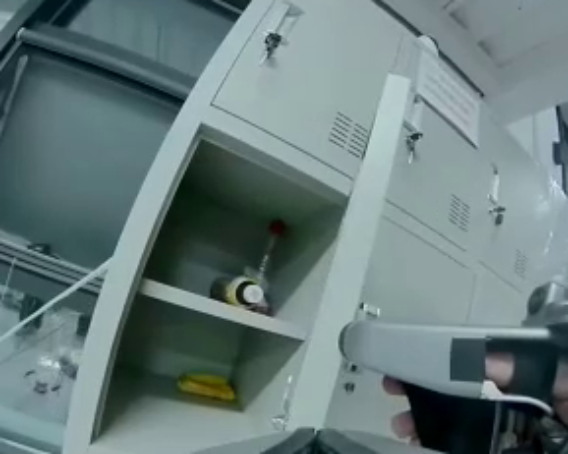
Operator: Tell me how far into the scene the bottle near (x=242, y=293) sits, measured from the camera.
A) 20 in B) 41 in
Robot: A
Operator: Tell me how far into the scene point (x=189, y=91) sits, measured from the camera.
A) 45 in B) 21 in C) 10 in
Robot: A
Operator: Tell me how far into the scene point (x=462, y=311) sits, measured from the camera.
A) 5 in B) 10 in C) 20 in D) 41 in
Robot: C
Operator: Tell me how far into the scene point (x=458, y=170) sits, measured from the camera.
A) 45 in B) 23 in
Robot: B
Operator: Tell me how far into the scene point (x=502, y=83) sits, measured from the camera.
A) 82 in B) 38 in C) 26 in D) 56 in
Robot: D
Operator: Tell me how far into the scene point (x=567, y=136) sits, measured from the camera.
A) 60 in B) 29 in C) 123 in D) 252 in
Robot: C
Operator: camera to point (x=150, y=166) distance pls
A) 68 in B) 44 in
Robot: B
Operator: Distance of point (x=541, y=311) from the lens?
A) 3 in B) 5 in
Robot: B
